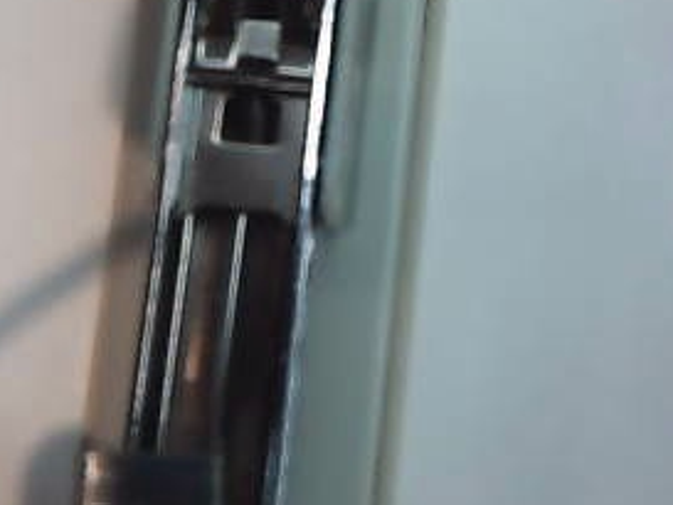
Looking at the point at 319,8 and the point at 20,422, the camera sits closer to the point at 319,8.
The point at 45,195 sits 140mm from the camera.
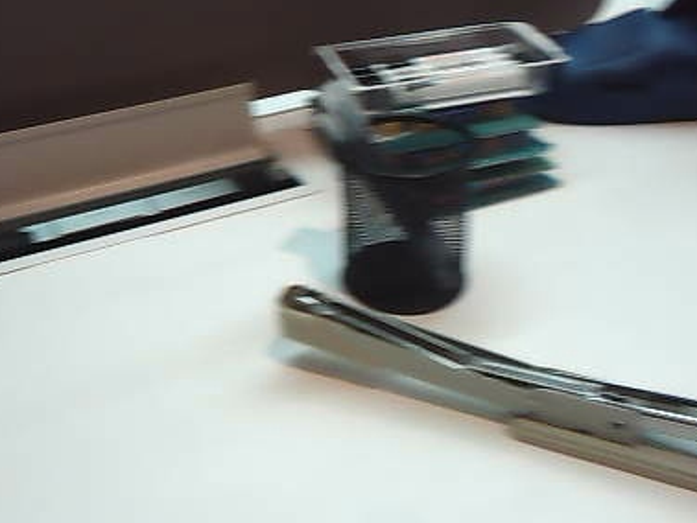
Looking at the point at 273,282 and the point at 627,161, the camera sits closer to the point at 273,282.
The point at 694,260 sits 568mm from the camera.
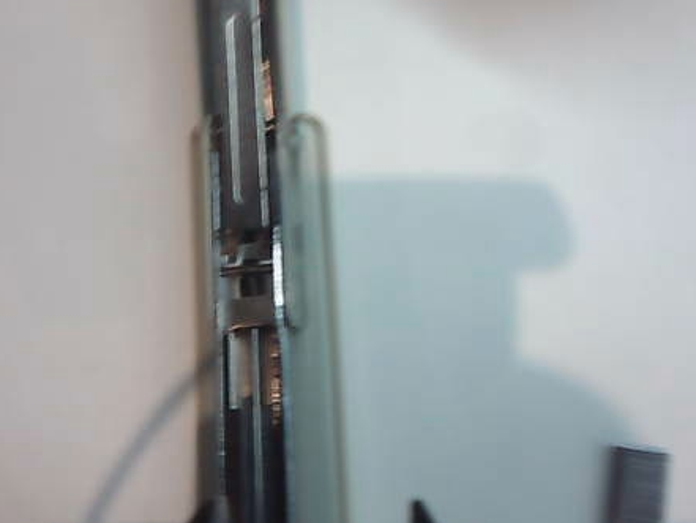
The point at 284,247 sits 167mm from the camera.
